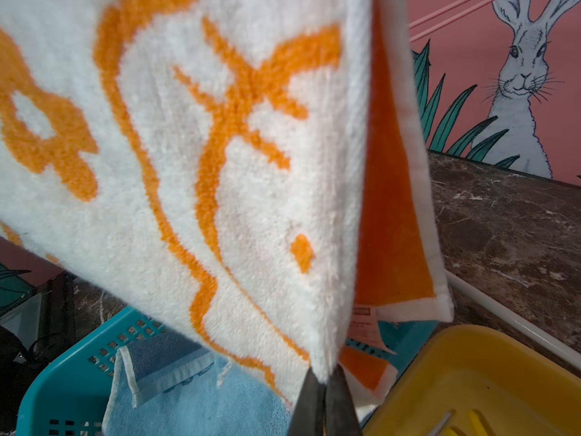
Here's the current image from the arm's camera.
Estimate depth: point (566,300).
[1] 122.2 cm [2] 26.1 cm [3] 56.5 cm [4] 12.1 cm
[2] 26.1 cm
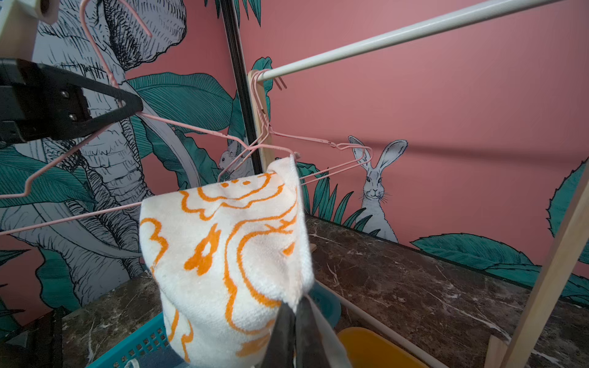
Estimate depth: point (288,22).
[1] 34.0 cm [2] 18.0 cm [3] 121.4 cm [4] 64.3 cm
[4] 64.3 cm
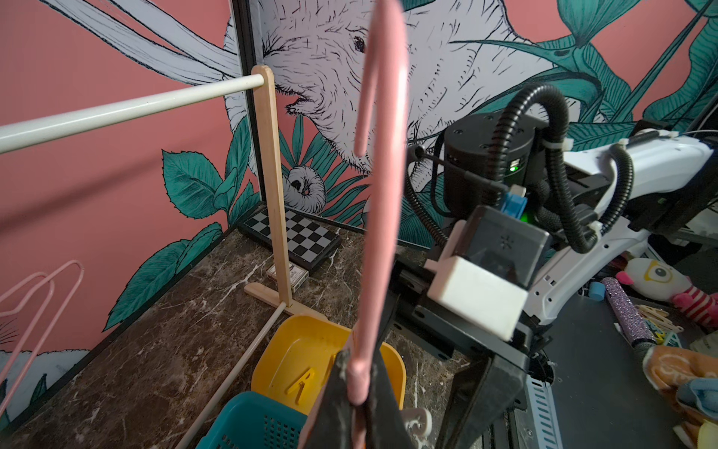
Estimate depth: point (391,368).
[1] 31.2 cm [2] 46.4 cm
[2] 46.4 cm
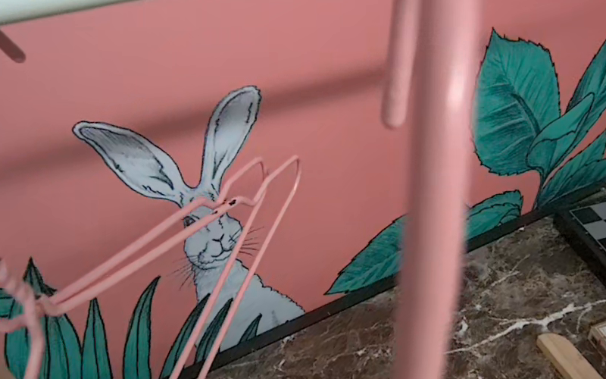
Estimate depth: point (498,207).
[1] 132.8 cm [2] 74.2 cm [3] 237.8 cm
[2] 74.2 cm
